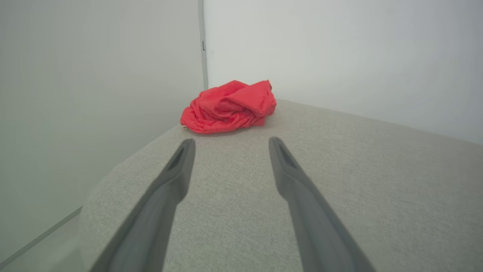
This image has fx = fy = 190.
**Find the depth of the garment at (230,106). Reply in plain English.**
Measured from the camera, the garment at (230,106) is 35.4 centimeters away.

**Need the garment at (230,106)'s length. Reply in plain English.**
The overall length of the garment at (230,106) works out to 19.6 centimeters.

